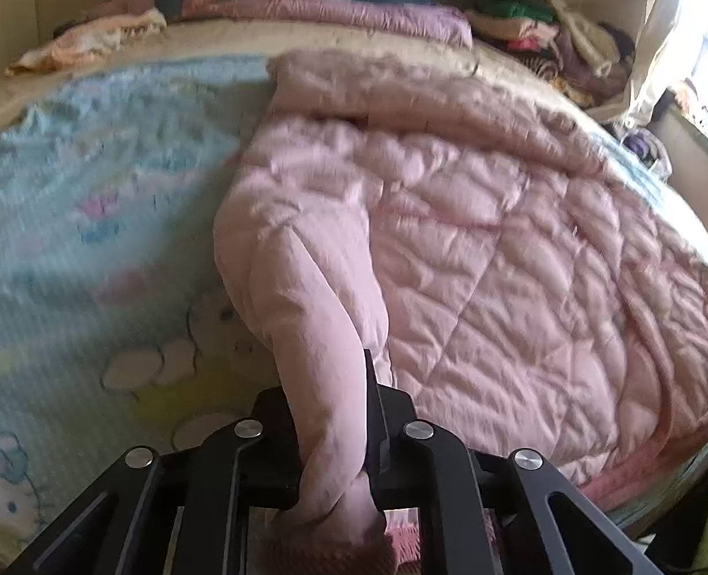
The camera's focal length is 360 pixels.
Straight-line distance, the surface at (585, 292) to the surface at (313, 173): 213 millimeters.
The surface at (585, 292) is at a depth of 217 millimeters.
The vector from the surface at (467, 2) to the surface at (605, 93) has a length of 960 millimeters.
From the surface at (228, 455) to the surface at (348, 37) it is 1094 millimeters.
